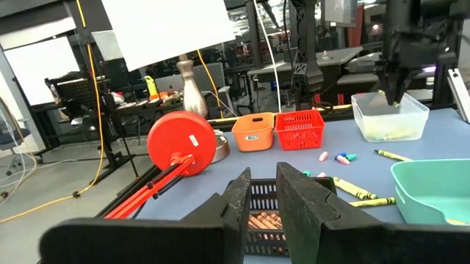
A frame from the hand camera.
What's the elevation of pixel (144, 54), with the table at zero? Its height is 0.271 m.
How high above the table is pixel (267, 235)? Its height is 0.042 m.
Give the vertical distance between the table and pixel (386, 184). It's 0.000 m up.
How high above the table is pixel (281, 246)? Its height is 0.028 m.
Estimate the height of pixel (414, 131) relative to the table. It's 0.021 m up.
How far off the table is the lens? The camera is at 0.255 m.
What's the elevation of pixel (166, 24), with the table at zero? It's 0.319 m up.
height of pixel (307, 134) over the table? Its height is 0.035 m.
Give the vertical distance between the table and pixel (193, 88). It's 0.176 m up.
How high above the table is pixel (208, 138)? Its height is 0.083 m.
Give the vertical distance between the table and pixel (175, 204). Its height is 0.000 m.
